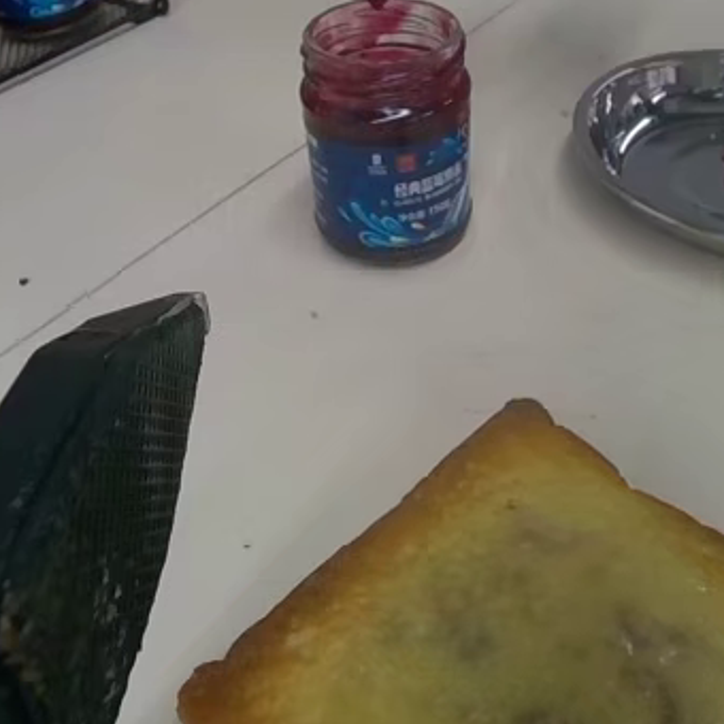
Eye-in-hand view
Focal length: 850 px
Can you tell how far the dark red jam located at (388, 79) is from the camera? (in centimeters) 26
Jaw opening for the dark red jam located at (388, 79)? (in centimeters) 5
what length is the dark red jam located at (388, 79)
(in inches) 4
